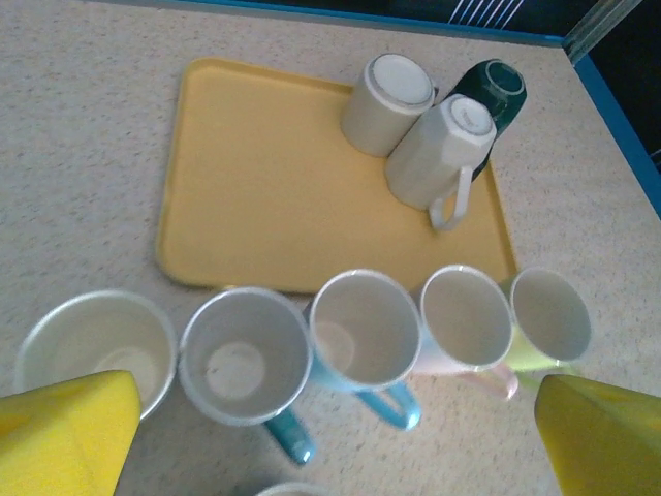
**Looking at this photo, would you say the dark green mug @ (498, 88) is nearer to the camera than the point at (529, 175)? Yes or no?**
Yes

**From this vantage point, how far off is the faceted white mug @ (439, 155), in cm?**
About 38.5cm

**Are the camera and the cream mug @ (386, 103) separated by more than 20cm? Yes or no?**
Yes

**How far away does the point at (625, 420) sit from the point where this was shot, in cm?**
About 6.7cm

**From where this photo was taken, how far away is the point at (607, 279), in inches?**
About 20.1in

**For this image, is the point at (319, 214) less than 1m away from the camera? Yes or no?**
Yes

